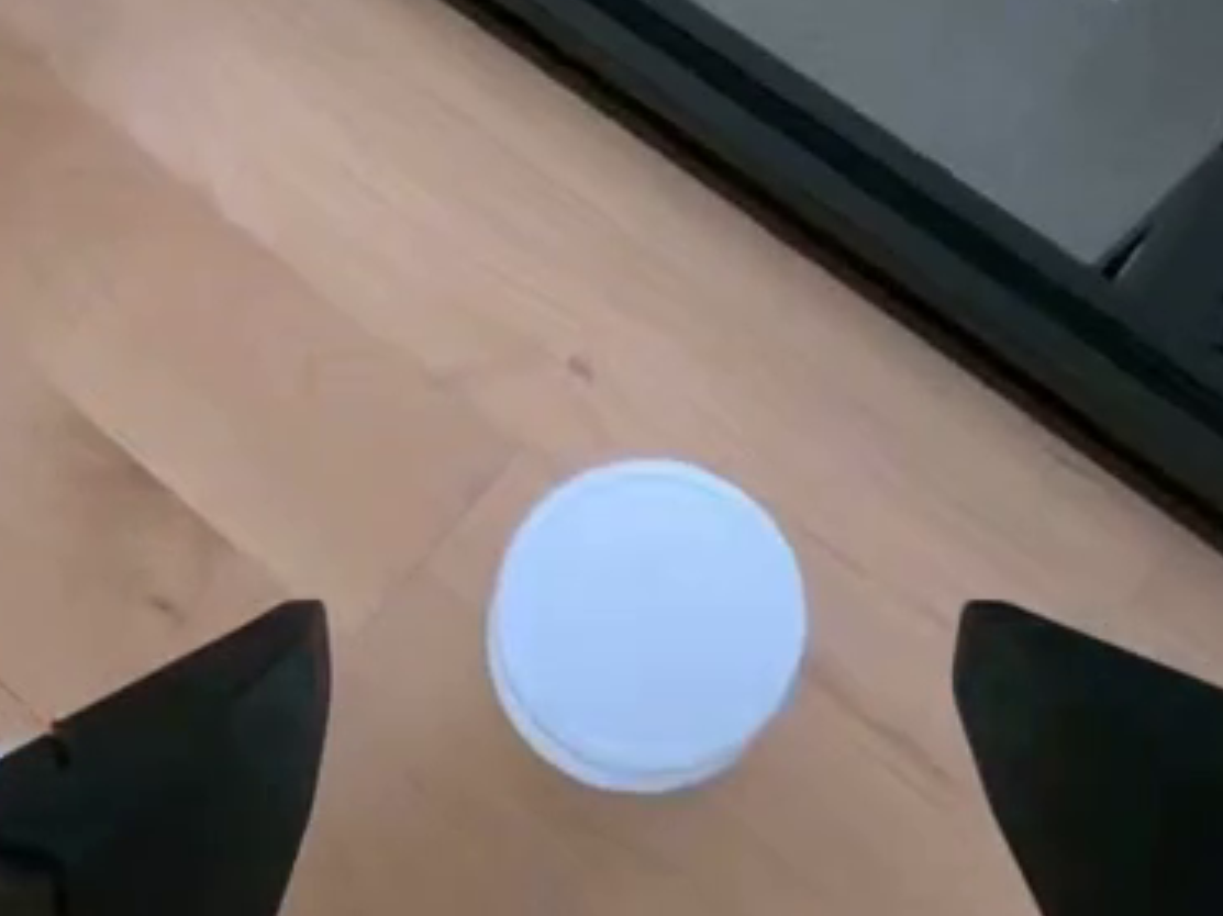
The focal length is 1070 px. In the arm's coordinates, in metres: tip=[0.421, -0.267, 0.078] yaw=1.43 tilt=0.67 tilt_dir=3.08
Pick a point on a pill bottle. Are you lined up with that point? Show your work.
Pill bottle: pixel (651, 621)
Where the gripper would land if lowered straight down: (635, 654)
Error right in the image: about 0.002 m
Error up in the image: about 0.003 m
Image right, in the arm's axes = (cos(yaw), sin(yaw)) = (cos(1.43), sin(1.43)) = (0.140, 0.990)
Image up, in the arm's axes = (-sin(yaw), cos(yaw)) = (-0.990, 0.140)
Move = error right * image right + error up * image up = 0.002 * (0.140, 0.990) + 0.003 * (-0.990, 0.140) = (-0.003, 0.002) m
Goal = tip + move = (0.421, -0.267) + (-0.003, 0.002) = (0.418, -0.265) m
Distance to move = sqrt((-0.003)^2 + 0.002^2) = 0.004 m
Lined up (within 0.02 m)? 0.004 < 0.02, so yes
